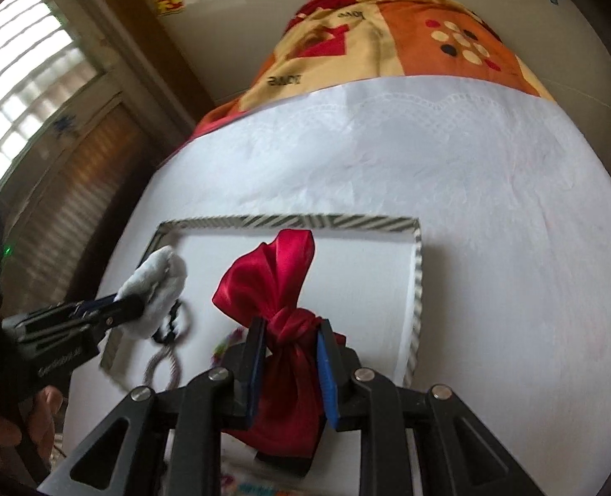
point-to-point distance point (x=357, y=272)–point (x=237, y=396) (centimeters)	17.7
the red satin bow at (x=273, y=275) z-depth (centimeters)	12.7
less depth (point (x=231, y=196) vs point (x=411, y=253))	point (x=411, y=253)
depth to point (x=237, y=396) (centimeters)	6.6
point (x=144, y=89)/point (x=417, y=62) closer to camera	point (x=417, y=62)
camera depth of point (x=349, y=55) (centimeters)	30.1
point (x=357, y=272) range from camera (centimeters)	22.8
